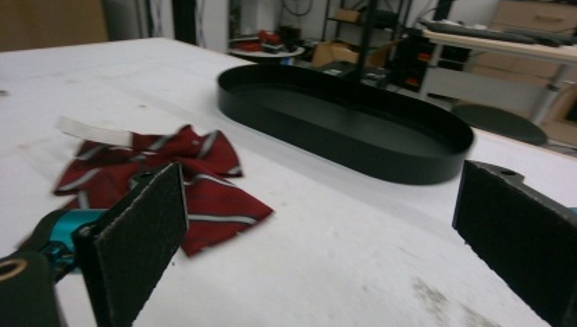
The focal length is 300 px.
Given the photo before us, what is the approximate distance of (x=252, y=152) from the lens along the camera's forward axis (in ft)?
0.926

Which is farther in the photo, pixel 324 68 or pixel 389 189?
pixel 324 68

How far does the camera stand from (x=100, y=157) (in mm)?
223

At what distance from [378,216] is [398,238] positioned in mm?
23

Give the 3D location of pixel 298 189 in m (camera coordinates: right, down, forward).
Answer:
(0.008, 0.021, 0.240)

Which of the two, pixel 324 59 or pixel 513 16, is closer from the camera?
pixel 513 16

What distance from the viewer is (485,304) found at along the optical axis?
0.169 m

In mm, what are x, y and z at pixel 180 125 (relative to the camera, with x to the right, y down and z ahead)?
(-112, -39, 311)

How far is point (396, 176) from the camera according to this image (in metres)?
0.259

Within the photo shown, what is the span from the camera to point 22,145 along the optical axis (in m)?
0.253

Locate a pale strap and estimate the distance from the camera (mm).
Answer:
[91, 132], 216 mm

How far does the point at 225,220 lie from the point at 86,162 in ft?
0.388

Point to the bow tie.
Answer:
[207,196]

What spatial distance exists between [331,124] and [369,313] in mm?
234

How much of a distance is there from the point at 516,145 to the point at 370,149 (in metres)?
0.230

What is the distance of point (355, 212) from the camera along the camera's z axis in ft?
0.737

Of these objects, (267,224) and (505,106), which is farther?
(505,106)

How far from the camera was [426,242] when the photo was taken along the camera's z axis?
20.5 centimetres

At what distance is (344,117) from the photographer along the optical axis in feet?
1.241
